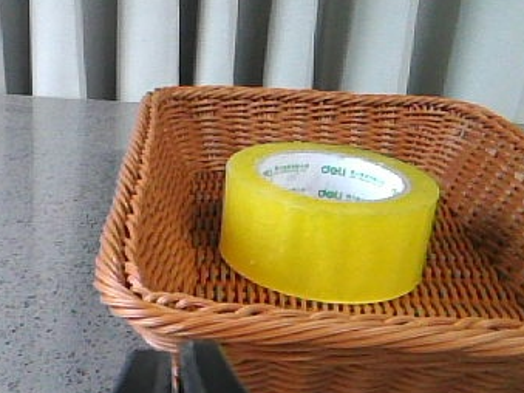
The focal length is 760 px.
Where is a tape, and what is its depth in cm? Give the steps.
Position in the image: (328, 222)
Opposite edges: (223, 205), (429, 240)
Span in pixels = sqrt((429 - 223)^2 + (240 - 205)^2) = 209 px
Real span: about 10.5 cm
Depth = focal length * real span / span in pixels = 760 * 10.5 / 209 = 38.2 cm
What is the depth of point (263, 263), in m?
0.382
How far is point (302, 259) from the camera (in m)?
0.367
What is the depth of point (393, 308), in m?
0.377
